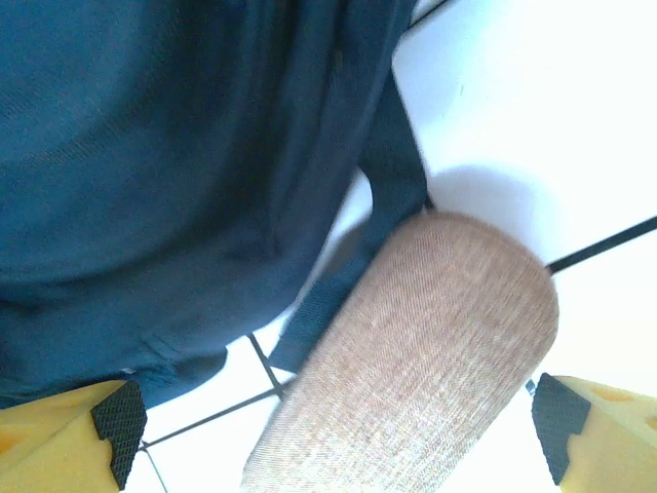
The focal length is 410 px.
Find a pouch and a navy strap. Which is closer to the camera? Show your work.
Pouch: pixel (431, 359), depth ≈ 12.4 cm
Navy strap: pixel (395, 176), depth ≈ 15.2 cm
Comparison: 12.4 < 15.2
Closer: pouch
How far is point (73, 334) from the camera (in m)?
0.13
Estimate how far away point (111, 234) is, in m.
0.11
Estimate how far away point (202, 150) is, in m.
0.10
